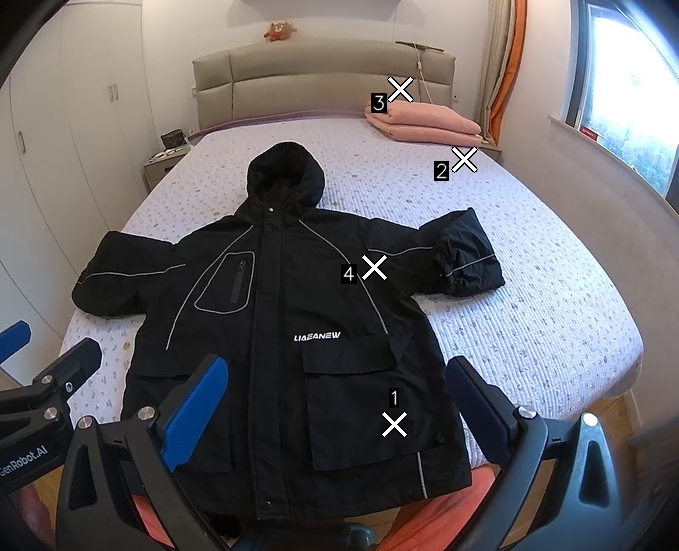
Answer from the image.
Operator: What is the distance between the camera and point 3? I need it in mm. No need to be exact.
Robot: 1445 millimeters from the camera.
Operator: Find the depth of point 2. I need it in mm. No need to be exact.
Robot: Roughly 1105 millimeters.
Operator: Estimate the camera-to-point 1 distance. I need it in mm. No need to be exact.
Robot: It's roughly 317 millimeters from the lens.
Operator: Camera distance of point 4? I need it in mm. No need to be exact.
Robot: Its depth is about 513 millimeters.
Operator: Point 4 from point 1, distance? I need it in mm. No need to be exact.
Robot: Close to 299 millimeters.
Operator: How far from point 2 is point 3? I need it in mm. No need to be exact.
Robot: About 845 millimeters.
